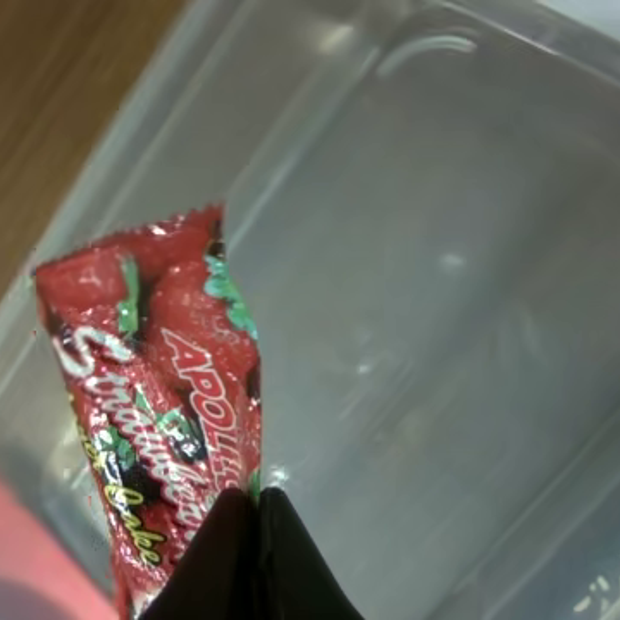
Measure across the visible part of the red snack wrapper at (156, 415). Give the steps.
Real size ≈ 3.6 cm
Edge pixels: (80, 437), (259, 388)
Size in pixels = √((259 − 80)² + (437 − 388)²) = 186 px
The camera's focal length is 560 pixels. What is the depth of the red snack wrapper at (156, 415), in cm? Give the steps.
Depth = focal length × real size ÷ size in pixels = 560 × 3.6 ÷ 186 = 10.8 cm
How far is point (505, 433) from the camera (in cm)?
21.8
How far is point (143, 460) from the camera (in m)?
0.10
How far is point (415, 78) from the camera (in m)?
0.24
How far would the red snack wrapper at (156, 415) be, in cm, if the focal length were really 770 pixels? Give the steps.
Depth = focal length × real size ÷ size in pixels = 770 × 3.6 ÷ 186 = 14.9 cm
